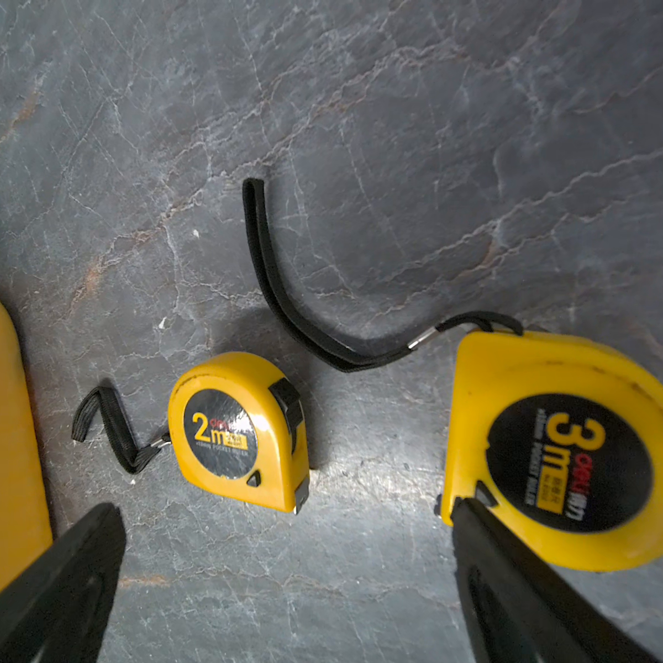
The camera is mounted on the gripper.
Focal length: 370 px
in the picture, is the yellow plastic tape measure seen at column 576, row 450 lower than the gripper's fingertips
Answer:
no
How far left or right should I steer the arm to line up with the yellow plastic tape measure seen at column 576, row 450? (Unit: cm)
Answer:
right by 7.5 cm
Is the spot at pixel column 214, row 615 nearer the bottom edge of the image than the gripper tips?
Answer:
yes
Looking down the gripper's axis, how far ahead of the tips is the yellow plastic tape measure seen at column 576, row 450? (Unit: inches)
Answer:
~0.4 in
